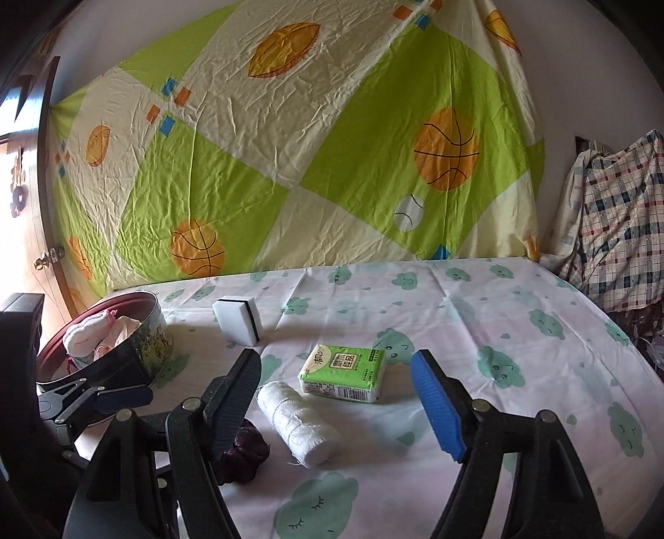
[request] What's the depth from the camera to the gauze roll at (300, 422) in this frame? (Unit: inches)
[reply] 6.1 in
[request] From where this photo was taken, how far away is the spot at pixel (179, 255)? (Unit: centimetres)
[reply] 51.0 cm
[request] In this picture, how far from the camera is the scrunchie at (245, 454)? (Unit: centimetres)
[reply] 13.7 cm
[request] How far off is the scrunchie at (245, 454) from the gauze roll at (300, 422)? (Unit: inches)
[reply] 1.8 in
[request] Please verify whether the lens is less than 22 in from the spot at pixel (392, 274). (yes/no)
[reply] Yes
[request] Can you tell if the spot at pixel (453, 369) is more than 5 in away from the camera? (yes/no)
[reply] Yes
